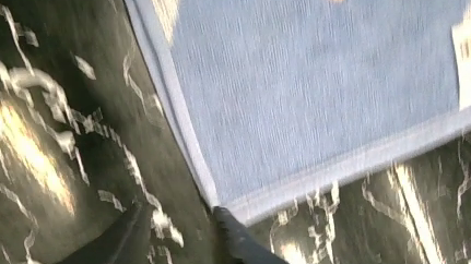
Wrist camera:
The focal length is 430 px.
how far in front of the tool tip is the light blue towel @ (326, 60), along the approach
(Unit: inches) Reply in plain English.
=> The forward offset of the light blue towel @ (326, 60) from the gripper's fingertips along the gripper's pointing direction is 4.3 in.
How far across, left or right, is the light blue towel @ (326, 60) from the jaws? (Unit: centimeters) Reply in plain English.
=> The left-right offset of the light blue towel @ (326, 60) with respect to the end effector is 7.8 cm right.
